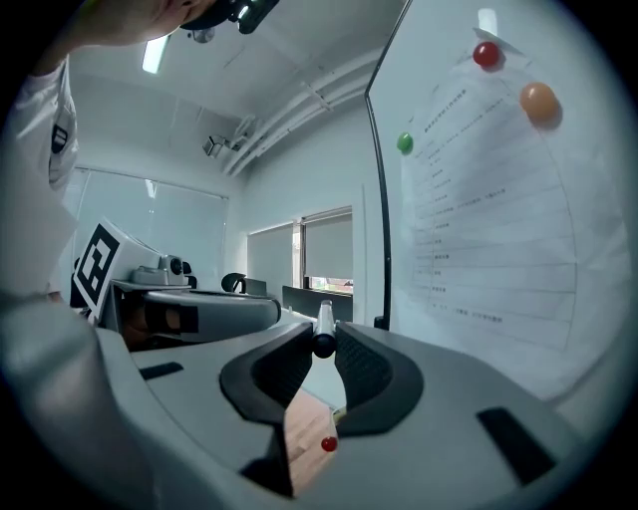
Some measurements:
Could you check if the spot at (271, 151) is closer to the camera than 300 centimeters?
Yep.
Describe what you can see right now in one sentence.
My gripper is in a white-walled room, with a paper held up by colored round magnets or pins on a board to the right, a person's white-sleeved arm on the left, and windows with blinds in the background.
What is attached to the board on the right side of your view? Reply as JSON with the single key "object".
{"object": "sheet of paper"}
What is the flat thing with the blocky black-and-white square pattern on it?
A fiducial marker tag
